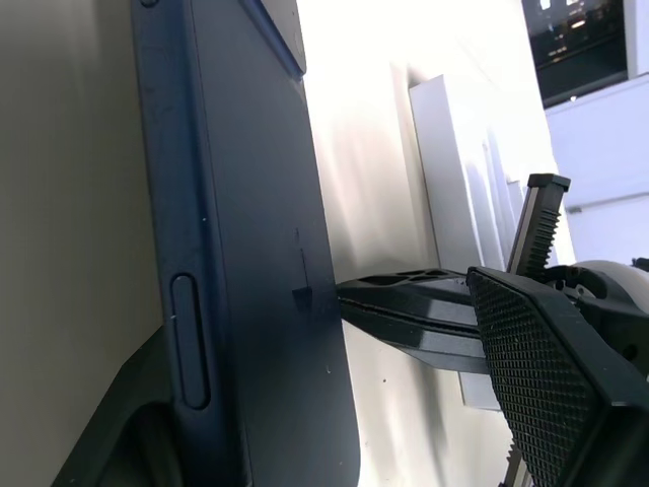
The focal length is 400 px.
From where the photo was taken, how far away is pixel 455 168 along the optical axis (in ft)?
0.68

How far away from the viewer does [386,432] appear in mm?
139

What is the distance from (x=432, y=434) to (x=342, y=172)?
0.376ft

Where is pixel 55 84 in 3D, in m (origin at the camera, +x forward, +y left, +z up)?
(0.078, 0.053, 0.032)

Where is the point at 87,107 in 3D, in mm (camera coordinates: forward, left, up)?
(82, 49, 29)

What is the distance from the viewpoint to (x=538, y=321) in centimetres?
7.1

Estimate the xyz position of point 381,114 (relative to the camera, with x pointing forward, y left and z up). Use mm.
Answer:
(187, -27, 62)

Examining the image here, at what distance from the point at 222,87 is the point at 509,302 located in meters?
0.07

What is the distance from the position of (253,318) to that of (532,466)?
0.06 m

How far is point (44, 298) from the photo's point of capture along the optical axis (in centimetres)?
7.0

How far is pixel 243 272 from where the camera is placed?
6.7cm

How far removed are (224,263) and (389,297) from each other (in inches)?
2.94

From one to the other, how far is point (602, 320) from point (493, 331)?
67 mm

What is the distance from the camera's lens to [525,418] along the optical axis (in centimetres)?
7.5

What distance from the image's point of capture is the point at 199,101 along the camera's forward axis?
0.06 m

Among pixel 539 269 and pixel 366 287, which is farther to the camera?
pixel 539 269

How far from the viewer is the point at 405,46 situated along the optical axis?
22.2cm

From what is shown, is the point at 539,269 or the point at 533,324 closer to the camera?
the point at 533,324

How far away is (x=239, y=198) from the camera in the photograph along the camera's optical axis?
0.07 metres

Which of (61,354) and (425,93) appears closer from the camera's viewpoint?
(61,354)

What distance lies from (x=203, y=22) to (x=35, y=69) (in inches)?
1.46

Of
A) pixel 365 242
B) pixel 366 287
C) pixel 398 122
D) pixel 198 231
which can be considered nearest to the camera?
pixel 198 231

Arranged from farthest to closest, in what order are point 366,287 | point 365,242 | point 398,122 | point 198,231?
point 398,122 > point 365,242 > point 366,287 > point 198,231
